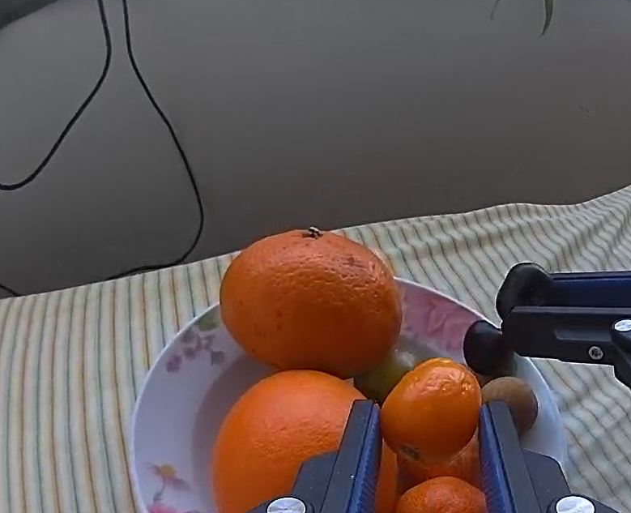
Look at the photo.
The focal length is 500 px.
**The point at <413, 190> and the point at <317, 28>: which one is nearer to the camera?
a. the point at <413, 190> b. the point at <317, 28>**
b

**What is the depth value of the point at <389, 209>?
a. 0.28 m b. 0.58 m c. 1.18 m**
b

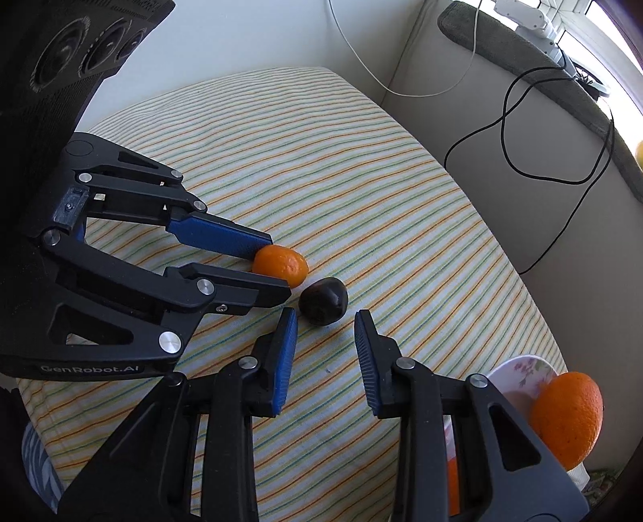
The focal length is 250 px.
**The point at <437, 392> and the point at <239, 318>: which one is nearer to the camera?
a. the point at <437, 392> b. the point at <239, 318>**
a

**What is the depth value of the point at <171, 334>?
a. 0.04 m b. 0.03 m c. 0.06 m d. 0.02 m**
c

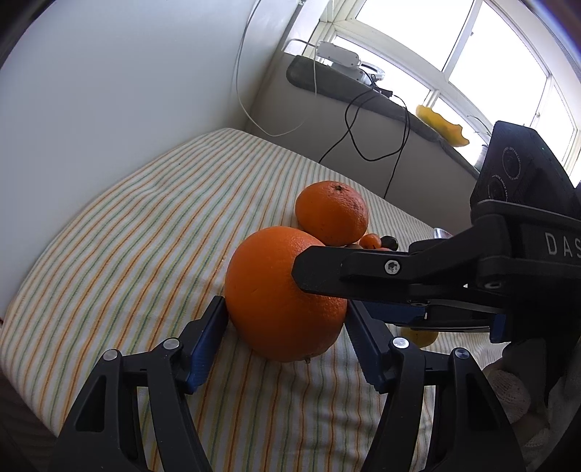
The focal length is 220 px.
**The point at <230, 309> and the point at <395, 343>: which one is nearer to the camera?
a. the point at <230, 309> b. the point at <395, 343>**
b

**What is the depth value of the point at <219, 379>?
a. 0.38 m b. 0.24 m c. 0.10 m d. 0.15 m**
c

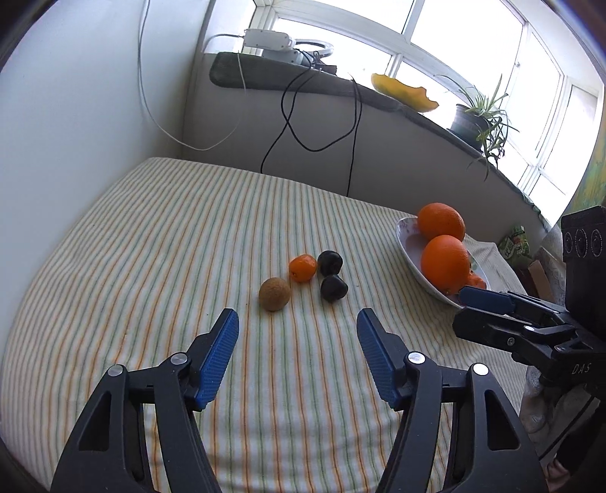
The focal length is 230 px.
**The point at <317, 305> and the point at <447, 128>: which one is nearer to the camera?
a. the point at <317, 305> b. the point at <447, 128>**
a

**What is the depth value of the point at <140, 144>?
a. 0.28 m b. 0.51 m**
a

